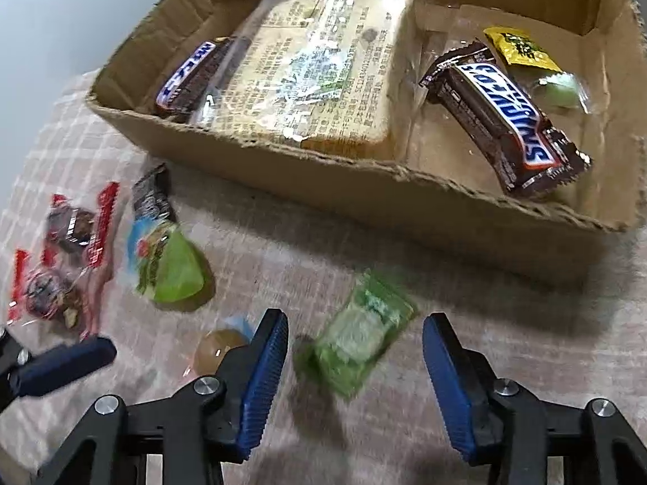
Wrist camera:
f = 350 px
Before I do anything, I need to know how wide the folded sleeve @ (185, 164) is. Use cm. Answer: not in the image
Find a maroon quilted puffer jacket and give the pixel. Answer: no maroon quilted puffer jacket in this image
